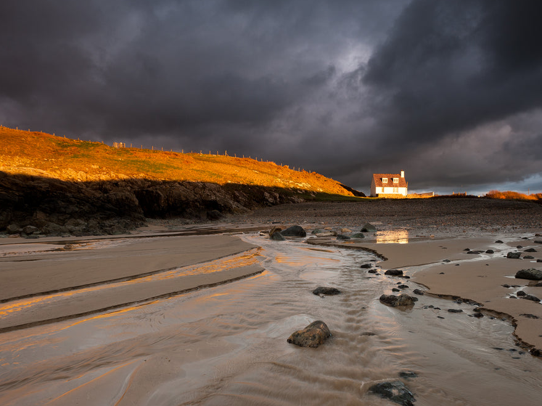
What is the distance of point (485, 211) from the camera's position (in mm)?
25818

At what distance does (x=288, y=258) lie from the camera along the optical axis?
1055 cm

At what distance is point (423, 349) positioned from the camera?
3445 millimetres

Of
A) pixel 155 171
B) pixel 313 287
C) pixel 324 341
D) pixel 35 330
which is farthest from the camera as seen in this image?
pixel 155 171

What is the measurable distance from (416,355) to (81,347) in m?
4.41

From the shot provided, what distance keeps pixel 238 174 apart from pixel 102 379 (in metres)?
51.0

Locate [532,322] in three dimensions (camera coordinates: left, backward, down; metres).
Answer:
(-3.86, -3.73, 1.77)

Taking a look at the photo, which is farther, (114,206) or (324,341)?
(114,206)

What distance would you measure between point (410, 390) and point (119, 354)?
354 centimetres

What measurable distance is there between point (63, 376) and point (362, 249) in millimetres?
10322

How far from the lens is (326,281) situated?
7058 millimetres

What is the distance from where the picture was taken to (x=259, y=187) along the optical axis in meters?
49.7

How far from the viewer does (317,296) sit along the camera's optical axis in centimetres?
590

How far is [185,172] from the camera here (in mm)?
44006

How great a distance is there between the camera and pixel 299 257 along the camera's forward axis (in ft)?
34.6

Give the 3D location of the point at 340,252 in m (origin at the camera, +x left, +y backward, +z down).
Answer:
(-2.88, -11.50, 2.06)

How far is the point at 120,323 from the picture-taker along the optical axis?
499 cm

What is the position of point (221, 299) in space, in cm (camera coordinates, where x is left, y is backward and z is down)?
(94, -603, 201)

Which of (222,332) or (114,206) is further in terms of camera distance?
(114,206)

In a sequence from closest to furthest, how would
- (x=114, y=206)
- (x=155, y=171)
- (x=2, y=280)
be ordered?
(x=2, y=280) → (x=114, y=206) → (x=155, y=171)

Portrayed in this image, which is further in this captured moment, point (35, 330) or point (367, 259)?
point (367, 259)

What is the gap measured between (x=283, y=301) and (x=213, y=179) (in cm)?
4070

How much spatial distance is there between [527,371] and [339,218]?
1113 inches
